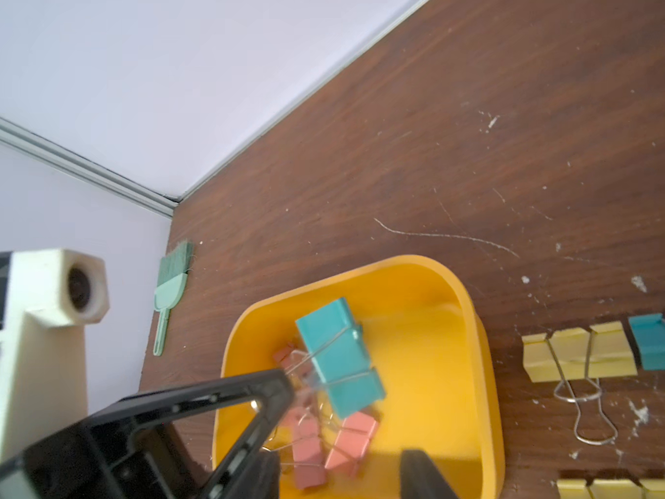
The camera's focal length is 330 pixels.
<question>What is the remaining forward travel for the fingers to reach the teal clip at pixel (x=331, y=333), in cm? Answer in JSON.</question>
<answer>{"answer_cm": 7.5}</answer>
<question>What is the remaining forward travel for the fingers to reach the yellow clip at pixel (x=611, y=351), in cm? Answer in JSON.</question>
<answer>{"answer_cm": 8.4}</answer>
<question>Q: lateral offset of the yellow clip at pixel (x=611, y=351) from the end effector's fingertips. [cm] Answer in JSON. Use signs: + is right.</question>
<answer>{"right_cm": 15.6}</answer>
